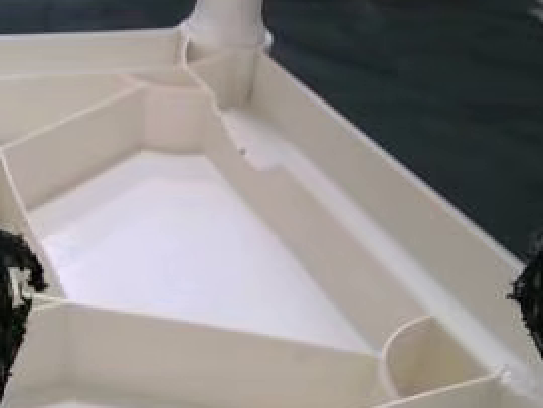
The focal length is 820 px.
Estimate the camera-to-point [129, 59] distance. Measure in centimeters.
45.0
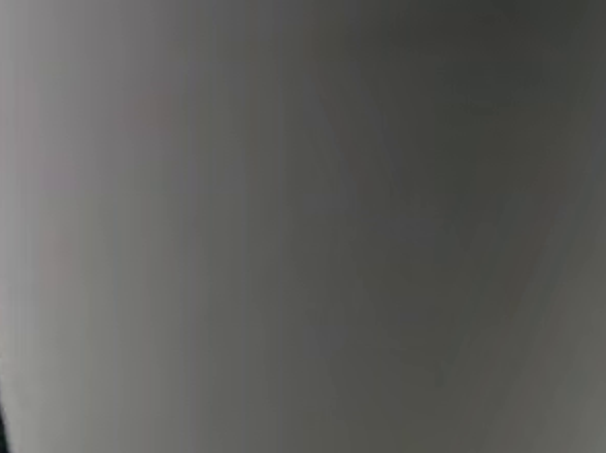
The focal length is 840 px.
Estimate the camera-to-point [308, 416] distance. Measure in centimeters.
5.8
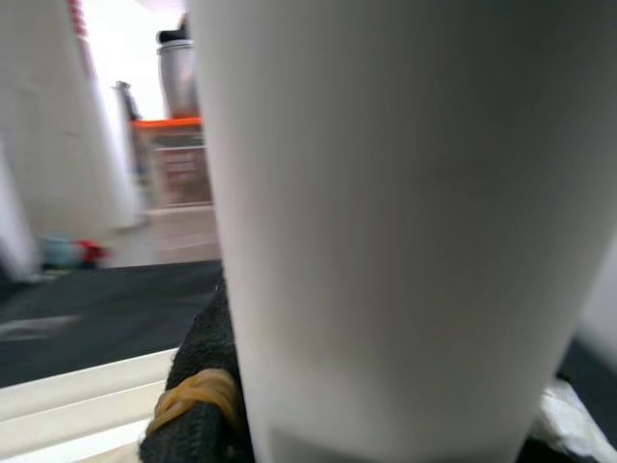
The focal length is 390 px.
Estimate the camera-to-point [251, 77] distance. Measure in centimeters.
4.9
